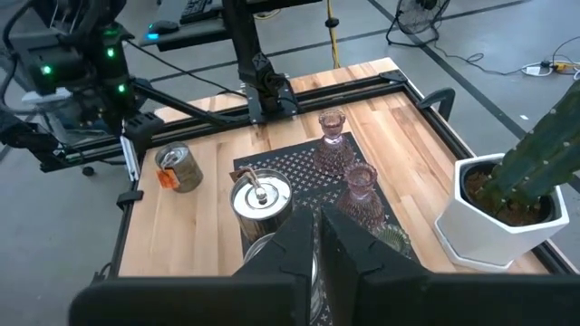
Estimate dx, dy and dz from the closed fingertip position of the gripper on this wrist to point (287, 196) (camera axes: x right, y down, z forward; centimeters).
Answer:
(-1.0, 1.9, 24.8)

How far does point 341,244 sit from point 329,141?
15.30 inches

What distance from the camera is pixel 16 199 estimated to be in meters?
2.00

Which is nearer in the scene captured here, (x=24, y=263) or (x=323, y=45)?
(x=24, y=263)

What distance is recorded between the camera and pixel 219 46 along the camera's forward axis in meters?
2.99

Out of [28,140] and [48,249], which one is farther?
[48,249]

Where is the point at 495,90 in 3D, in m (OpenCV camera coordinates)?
(1.467, -0.527, 2.055)

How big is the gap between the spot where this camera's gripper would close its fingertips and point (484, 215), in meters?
0.37

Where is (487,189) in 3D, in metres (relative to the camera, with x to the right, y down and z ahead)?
(0.280, 0.035, 0.409)

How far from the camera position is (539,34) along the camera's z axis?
8.017 feet

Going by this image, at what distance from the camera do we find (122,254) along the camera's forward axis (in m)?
0.59

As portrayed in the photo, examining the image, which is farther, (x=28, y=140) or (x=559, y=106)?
(x=28, y=140)

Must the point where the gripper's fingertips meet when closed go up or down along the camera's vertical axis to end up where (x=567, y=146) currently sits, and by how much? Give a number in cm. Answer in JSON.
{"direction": "up", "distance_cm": 3.7}

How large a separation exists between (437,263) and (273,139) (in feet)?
1.48

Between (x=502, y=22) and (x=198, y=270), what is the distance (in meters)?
3.37

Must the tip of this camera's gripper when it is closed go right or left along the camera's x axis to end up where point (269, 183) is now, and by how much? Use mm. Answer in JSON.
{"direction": "left", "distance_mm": 33}

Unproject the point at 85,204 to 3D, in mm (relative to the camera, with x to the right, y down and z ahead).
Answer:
(-1291, 252, 1865)

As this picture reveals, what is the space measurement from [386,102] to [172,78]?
239.2cm

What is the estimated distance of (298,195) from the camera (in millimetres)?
458

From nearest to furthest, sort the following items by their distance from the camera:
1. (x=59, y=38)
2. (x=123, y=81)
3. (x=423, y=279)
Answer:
(x=423, y=279) → (x=59, y=38) → (x=123, y=81)

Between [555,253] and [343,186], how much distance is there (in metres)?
0.35

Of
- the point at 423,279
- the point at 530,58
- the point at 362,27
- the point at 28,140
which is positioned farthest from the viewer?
the point at 362,27

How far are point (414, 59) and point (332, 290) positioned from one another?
9.042ft

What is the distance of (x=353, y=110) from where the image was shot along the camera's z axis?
0.79m

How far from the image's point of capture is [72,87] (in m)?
0.42

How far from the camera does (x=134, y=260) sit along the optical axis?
0.58 meters

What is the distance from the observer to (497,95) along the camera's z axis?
79.00 inches
